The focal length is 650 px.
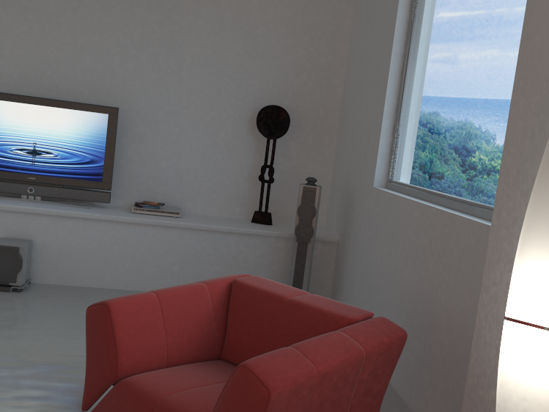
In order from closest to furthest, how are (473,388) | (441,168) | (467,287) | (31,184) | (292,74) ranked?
1. (473,388)
2. (467,287)
3. (441,168)
4. (31,184)
5. (292,74)

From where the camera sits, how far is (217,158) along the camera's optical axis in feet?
20.8

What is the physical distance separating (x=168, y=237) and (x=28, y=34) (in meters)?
2.23

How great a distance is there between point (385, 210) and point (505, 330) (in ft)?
9.23

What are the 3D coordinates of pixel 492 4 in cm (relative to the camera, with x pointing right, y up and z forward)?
(121, 112, 357)

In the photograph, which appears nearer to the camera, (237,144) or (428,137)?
(428,137)

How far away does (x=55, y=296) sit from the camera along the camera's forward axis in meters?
5.32

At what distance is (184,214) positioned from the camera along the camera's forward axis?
624cm

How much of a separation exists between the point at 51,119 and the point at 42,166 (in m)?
0.42

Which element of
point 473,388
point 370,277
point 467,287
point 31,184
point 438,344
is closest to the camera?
point 473,388

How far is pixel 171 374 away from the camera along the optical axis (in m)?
2.89

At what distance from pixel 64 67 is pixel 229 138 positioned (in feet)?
5.34

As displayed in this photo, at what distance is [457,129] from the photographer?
3864 mm

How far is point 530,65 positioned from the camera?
2.44 metres

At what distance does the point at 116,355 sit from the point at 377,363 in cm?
112

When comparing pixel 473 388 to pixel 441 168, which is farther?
pixel 441 168

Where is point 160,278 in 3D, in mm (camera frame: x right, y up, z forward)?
(-1006, -645, 5792)

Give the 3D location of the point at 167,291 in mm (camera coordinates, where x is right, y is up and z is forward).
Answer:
(-509, -408, 3126)

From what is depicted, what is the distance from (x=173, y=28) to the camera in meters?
6.13

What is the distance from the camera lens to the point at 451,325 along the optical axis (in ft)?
11.0

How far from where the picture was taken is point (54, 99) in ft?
19.2

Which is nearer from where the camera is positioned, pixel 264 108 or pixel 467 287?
pixel 467 287

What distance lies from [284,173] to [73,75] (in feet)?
7.03
